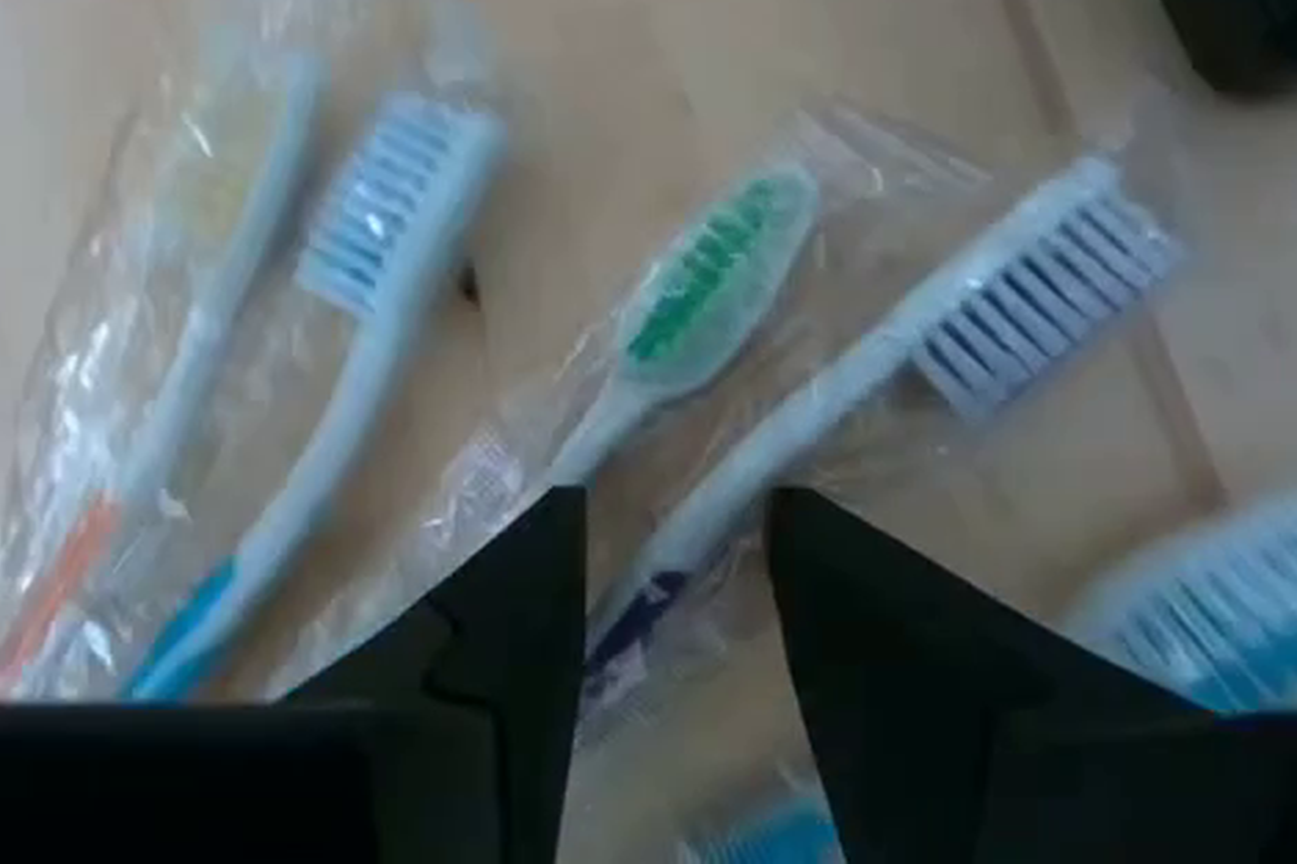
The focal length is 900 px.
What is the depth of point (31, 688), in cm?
12.0
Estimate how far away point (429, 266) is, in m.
0.116
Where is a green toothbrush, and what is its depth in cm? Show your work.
Position in the image: (702, 302)
Opposite edges: (638, 294), (725, 366)
Size in pixels = √((725 - 638)² + (366 - 294)²) = 113 px
Real size ≈ 1.4 cm
Distance = focal length · real size / size in pixels = 900 · 1.4 / 113 = 11.2 cm
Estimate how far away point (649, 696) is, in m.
0.110
